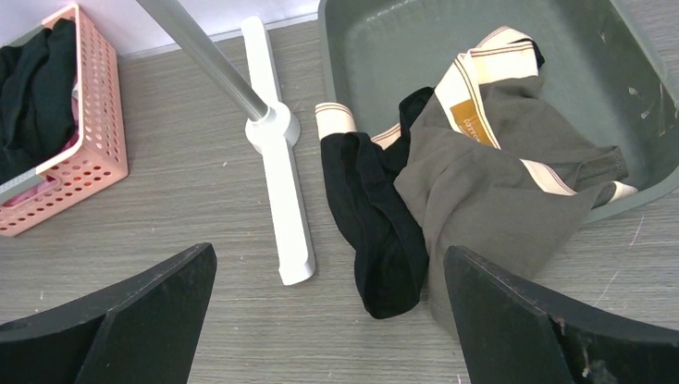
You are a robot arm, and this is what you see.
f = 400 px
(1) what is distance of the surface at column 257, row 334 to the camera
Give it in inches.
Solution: 14.5 in
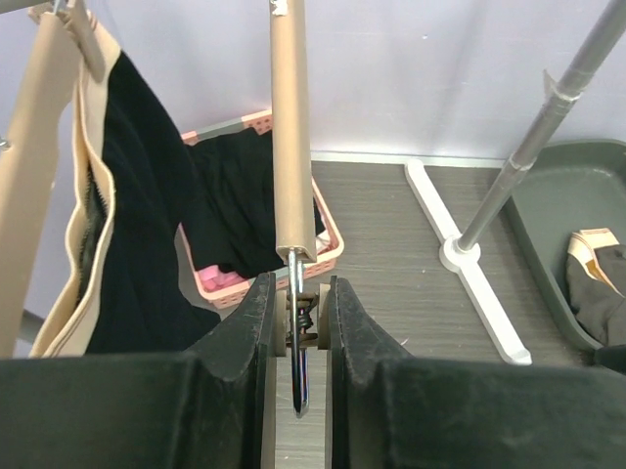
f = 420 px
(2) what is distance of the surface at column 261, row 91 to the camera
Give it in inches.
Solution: 27.0 in
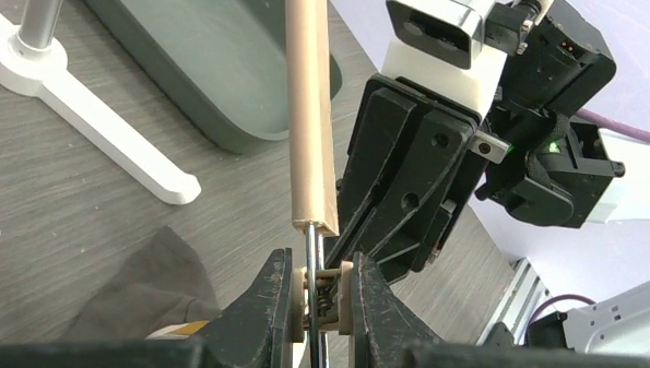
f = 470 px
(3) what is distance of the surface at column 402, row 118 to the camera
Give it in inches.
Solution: 9.1 in
